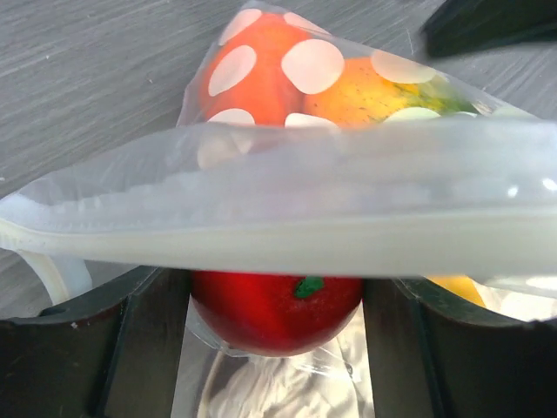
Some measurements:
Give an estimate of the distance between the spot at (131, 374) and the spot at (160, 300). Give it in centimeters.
2.4 centimeters.
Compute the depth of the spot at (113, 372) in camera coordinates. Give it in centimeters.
7.5 centimeters.
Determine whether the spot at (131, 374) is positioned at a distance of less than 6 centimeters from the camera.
No.
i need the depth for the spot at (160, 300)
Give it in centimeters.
10.5 centimeters.
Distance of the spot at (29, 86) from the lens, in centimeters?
20.0 centimeters.
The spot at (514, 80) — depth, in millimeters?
370 millimeters.
